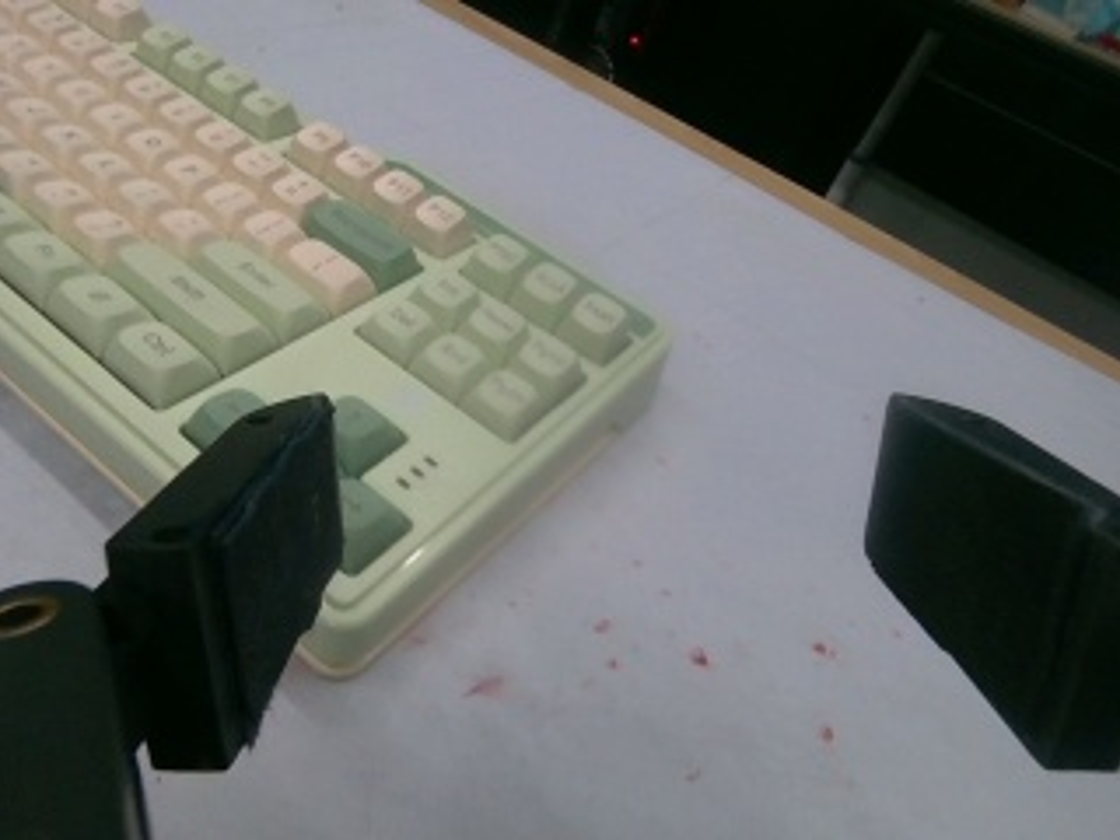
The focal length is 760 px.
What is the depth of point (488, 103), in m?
0.434
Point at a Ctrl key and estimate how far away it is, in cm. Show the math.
Position in the image: (152, 358)
Opposite edges: (120, 330), (191, 393)
Span in the image = √((191 − 120)² + (393 − 330)²) = 95 px
Physical span ≈ 2.3 cm
Distance from the camera = focal length × physical span / span in the image = 760 × 2.3 / 95 = 18.4 cm
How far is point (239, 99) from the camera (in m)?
0.276
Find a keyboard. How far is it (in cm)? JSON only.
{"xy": [183, 257], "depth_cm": 21.9}
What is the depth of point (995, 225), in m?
1.497
